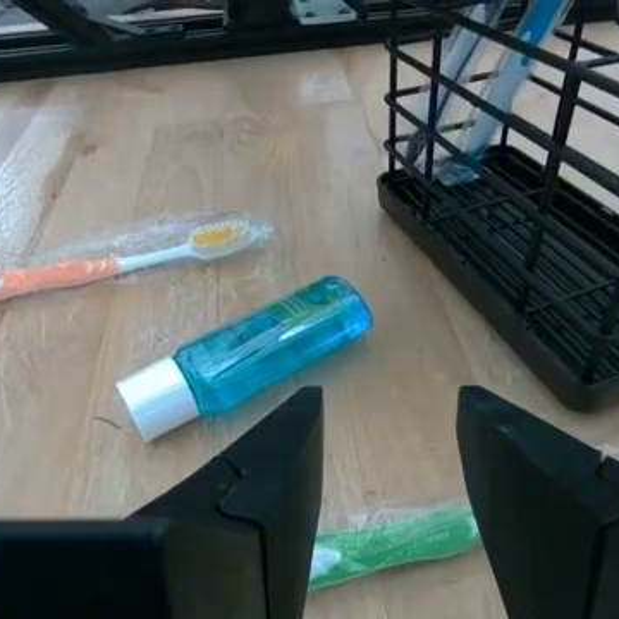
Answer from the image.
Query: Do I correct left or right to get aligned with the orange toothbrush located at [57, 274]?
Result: Left.
